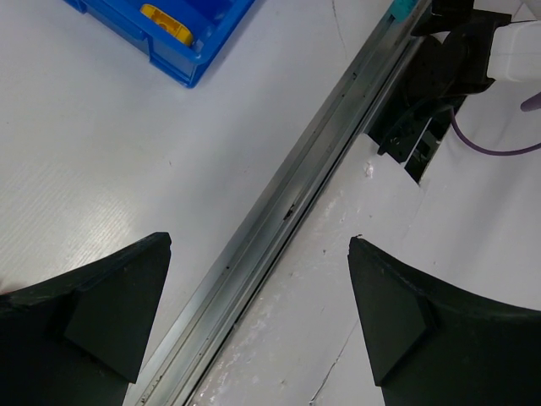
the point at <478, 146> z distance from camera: 0.543 metres
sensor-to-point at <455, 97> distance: 0.429 metres
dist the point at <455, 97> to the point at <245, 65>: 0.275 metres
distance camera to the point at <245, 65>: 0.415 metres
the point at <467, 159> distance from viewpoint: 0.541 metres
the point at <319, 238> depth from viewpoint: 0.439 metres
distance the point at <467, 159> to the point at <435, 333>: 0.562 metres
